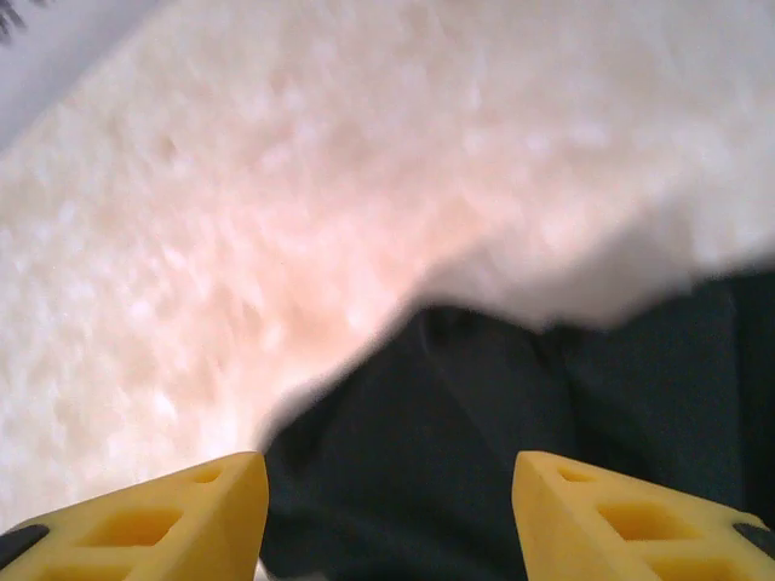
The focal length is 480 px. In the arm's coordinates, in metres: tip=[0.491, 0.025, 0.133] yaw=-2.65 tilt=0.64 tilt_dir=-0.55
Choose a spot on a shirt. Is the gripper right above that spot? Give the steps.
Shirt: at (484, 424)
Where the gripper would land: (478, 405)
Gap right in the picture ≈ 0.002 m
Gap up in the picture ≈ -0.007 m
Picture right, in the arm's axes = (cos(yaw), sin(yaw)) = (cos(-2.65), sin(-2.65)) = (-0.882, -0.472)
Picture up, in the arm's axes = (-sin(yaw), cos(yaw)) = (0.472, -0.882)
Move = gap right * picture right + gap up * picture up = 0.002 * (-0.882, -0.472) + (-0.007) * (0.472, -0.882) = (-0.005, 0.005) m
Goal = tip + move = (0.491, 0.025) + (-0.005, 0.005) = (0.486, 0.030) m
Distance to move = sqrt((-0.005)^2 + 0.005^2) = 0.007 m
Lined up (within 0.02 m)? 0.007 < 0.02, so yes
